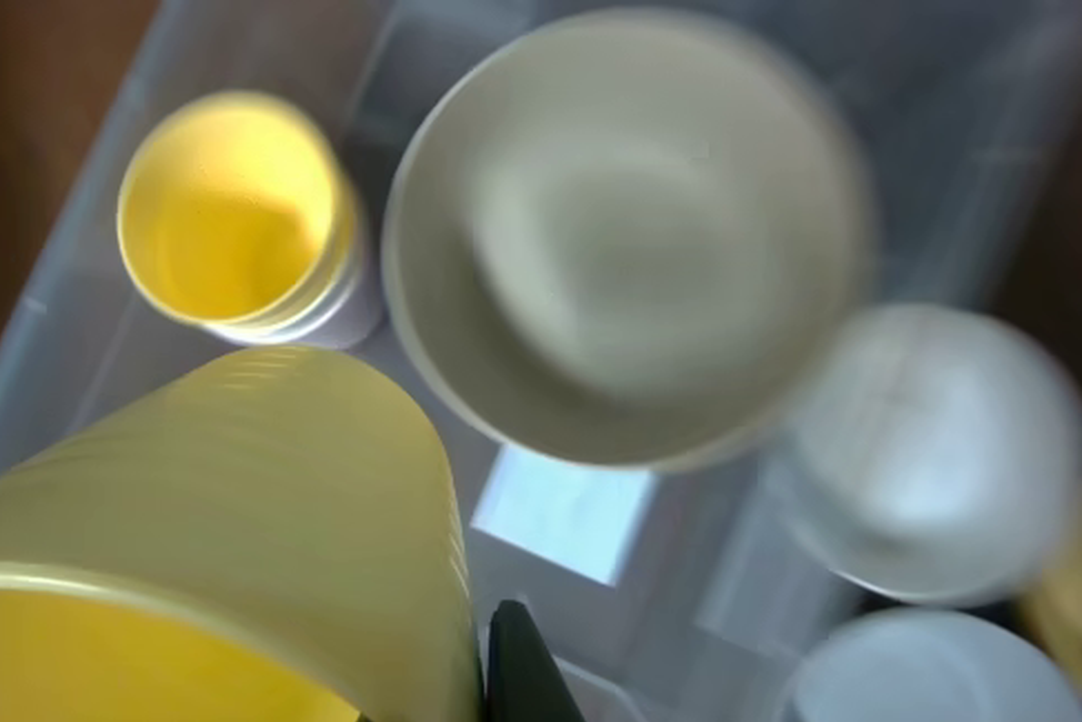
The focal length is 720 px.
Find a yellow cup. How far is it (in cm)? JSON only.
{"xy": [238, 209], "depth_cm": 28.8}
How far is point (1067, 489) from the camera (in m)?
0.305
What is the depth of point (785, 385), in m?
0.243
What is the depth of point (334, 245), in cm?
25.6
